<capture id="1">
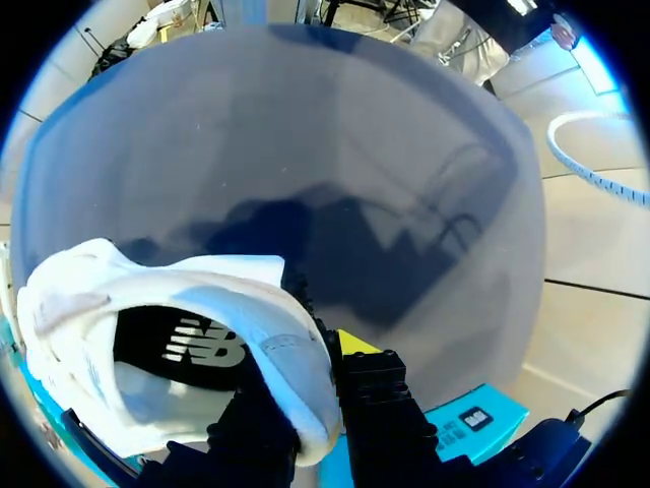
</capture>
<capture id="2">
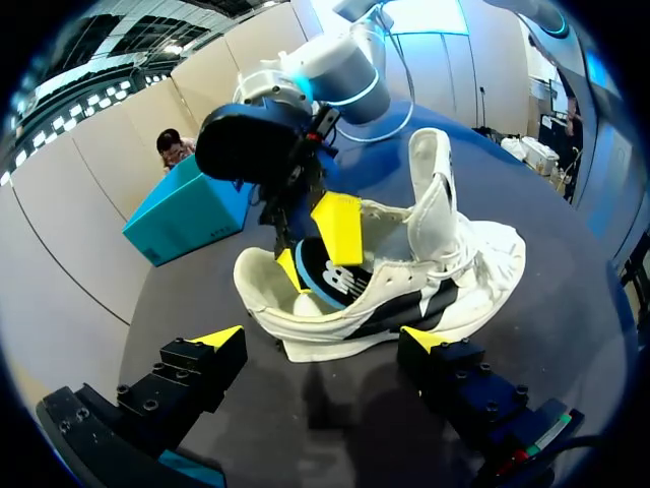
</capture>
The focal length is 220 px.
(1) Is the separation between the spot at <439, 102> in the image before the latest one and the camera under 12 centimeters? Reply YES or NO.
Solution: NO.
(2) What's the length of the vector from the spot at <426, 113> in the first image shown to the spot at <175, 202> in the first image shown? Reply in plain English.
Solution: About 34.4 centimeters apart.
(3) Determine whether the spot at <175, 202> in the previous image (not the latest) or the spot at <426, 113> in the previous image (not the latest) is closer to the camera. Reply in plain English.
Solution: The spot at <175, 202> in the previous image (not the latest) is nearer.
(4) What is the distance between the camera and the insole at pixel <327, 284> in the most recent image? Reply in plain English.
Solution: Looks like 13.3 centimeters.
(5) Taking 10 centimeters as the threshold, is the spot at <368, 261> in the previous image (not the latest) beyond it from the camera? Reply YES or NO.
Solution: YES.
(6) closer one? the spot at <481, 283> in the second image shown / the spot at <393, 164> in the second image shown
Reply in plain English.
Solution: The spot at <481, 283> in the second image shown, by the look of it.
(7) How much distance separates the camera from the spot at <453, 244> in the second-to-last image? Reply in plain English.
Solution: Depth: 25.1 centimeters.
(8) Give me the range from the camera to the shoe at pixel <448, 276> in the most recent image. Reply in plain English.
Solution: 13.3 centimeters, roughly.
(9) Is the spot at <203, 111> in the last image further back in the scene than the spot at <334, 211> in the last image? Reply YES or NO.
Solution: YES.
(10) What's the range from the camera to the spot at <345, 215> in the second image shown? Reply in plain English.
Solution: Depth: 12.1 centimeters.
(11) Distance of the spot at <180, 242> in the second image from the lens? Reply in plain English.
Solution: 39.9 centimeters.
